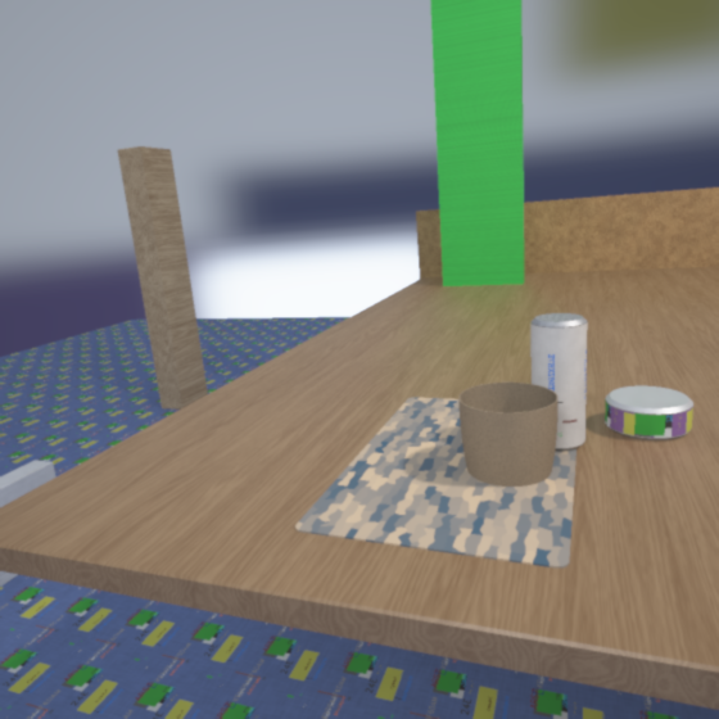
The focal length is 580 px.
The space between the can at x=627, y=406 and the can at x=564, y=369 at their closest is 1.6 inches.
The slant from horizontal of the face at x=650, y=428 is 90°.
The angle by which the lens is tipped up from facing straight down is 76°.
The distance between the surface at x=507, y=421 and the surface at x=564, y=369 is 4.0 inches.
